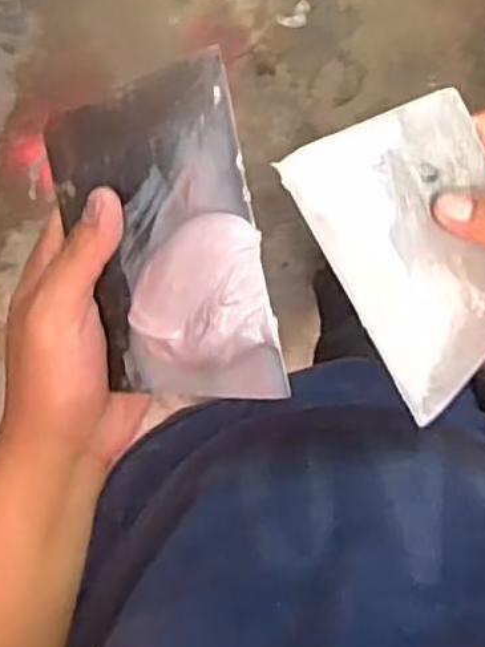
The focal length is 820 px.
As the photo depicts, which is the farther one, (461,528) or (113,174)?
(461,528)

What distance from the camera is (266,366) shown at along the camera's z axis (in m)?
0.336

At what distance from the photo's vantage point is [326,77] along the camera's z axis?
4.912ft

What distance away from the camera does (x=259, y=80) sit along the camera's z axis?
1492mm

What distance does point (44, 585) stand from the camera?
391mm

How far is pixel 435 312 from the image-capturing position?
1.309ft

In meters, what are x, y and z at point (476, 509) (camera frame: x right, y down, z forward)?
(0.112, 0.089, 0.415)

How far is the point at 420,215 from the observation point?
386 millimetres

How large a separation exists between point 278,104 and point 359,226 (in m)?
1.192

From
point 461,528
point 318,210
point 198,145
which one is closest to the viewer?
point 198,145

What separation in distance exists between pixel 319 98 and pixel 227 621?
4.234ft

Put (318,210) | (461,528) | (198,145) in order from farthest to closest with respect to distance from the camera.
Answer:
(461,528)
(318,210)
(198,145)

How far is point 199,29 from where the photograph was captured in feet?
4.804

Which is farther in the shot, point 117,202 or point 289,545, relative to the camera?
point 289,545

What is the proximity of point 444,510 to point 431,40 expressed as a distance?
122.7 cm

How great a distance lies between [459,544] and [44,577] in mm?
192

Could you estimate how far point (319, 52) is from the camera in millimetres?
1492

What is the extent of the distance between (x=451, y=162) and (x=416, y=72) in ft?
3.855

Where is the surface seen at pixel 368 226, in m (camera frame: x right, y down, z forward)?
(0.058, -0.045, 0.377)

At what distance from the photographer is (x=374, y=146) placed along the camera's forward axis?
1.217ft

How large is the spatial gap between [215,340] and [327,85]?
1266 mm

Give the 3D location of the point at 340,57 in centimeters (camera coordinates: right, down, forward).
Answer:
(18.3, -49.3, 148.7)
